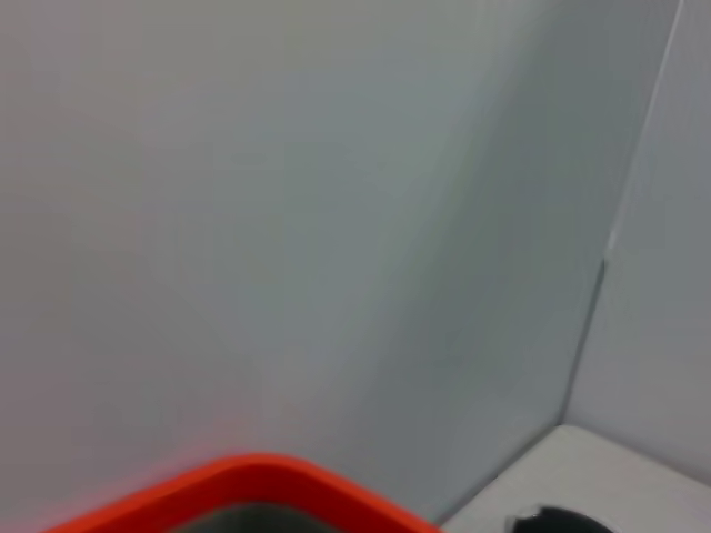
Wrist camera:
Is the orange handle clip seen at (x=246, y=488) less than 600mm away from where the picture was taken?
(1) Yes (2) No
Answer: 1
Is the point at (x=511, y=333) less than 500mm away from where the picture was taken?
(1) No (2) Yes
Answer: 1
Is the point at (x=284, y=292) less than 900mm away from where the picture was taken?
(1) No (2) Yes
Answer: 2
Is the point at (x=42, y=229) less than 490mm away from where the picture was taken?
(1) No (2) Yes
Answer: 2
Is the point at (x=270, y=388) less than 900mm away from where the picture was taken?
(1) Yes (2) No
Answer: 1
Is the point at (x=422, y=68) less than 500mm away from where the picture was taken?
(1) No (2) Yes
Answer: 2
